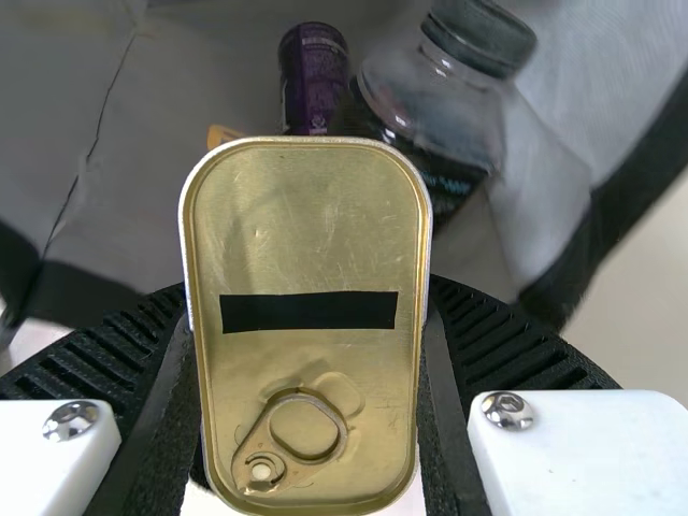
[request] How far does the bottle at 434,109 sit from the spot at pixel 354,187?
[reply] Around 9.8 cm.
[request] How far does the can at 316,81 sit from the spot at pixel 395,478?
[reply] Around 25.7 cm.
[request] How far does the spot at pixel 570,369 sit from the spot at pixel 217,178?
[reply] Around 7.8 cm.
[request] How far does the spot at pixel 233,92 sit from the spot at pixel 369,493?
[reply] Around 33.9 cm.
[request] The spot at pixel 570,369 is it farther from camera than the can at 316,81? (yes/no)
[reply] No.
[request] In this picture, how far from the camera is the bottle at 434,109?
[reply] Around 17.0 cm.
